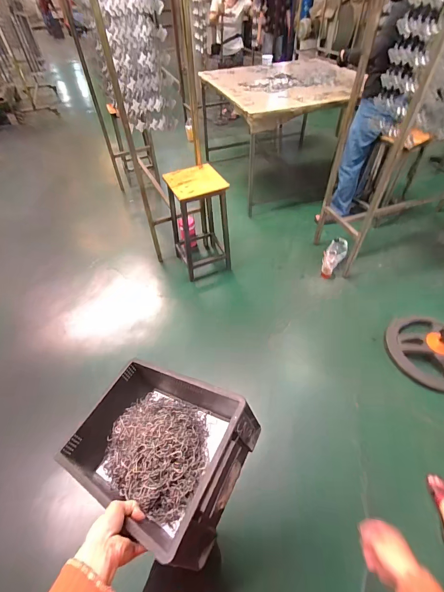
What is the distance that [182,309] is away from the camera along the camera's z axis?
1.900 m

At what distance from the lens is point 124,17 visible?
134.3cm

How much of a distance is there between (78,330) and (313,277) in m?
1.610

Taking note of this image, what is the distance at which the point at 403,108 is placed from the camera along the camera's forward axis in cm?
138.7

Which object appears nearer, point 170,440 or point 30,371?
point 170,440

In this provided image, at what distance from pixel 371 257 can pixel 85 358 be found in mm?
2048

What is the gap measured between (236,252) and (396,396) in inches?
55.43

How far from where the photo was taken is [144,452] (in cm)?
54.2

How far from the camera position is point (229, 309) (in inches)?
74.15

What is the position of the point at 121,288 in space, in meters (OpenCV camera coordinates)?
(-0.708, -0.055, 1.996)

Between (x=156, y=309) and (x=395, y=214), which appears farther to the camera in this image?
(x=395, y=214)

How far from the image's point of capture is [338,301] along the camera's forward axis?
186.5 centimetres

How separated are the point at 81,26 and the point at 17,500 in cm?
297.2

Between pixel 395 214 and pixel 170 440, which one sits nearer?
pixel 170 440

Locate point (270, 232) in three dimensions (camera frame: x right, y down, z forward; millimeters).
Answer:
(389, -504, 2261)

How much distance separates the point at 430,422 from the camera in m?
1.410

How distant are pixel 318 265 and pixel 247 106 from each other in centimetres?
126.7

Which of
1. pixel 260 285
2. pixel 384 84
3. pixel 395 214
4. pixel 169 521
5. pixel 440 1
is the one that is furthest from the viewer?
pixel 395 214

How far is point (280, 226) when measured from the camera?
2279 mm

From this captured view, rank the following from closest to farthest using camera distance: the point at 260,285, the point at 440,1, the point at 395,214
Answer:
1. the point at 440,1
2. the point at 260,285
3. the point at 395,214

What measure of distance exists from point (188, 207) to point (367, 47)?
1.309 m

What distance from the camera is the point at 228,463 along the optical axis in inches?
18.13

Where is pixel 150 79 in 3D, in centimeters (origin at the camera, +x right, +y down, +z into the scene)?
(-38.6, -117.9, 154.0)
